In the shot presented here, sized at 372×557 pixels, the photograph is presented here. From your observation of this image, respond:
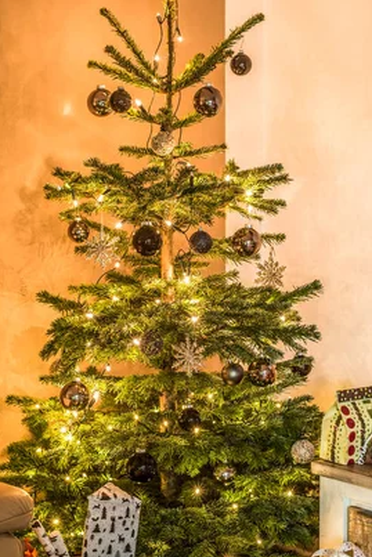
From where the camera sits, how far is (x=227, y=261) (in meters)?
3.74

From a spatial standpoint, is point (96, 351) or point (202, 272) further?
point (202, 272)

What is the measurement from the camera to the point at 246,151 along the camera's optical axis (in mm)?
3742

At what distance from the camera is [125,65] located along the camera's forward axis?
259cm

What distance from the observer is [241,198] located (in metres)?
2.70

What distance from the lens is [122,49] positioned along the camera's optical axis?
11.1 ft

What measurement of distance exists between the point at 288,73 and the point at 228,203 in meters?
1.18

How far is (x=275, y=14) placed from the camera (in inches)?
146

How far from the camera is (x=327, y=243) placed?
3.44 metres

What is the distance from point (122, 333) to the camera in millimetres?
2567

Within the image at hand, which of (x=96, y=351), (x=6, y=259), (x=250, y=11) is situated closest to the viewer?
(x=96, y=351)

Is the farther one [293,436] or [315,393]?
[315,393]

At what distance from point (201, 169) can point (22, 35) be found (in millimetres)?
928

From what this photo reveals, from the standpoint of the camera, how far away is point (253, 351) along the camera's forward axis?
8.78ft

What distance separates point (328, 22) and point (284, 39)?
0.27 metres

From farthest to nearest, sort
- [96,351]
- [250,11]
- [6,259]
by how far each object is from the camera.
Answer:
[250,11] → [6,259] → [96,351]

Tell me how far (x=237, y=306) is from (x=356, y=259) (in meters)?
0.90

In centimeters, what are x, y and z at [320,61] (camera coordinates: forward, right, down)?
(349, 55, -89)

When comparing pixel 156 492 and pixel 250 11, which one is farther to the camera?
pixel 250 11

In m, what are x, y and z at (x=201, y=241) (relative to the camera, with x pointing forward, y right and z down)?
(2.52, 0.05, -0.11)

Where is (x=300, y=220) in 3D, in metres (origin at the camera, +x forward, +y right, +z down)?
(3.56, 0.48, -0.24)

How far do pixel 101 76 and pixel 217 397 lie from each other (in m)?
1.37

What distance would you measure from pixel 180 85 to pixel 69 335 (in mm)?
848
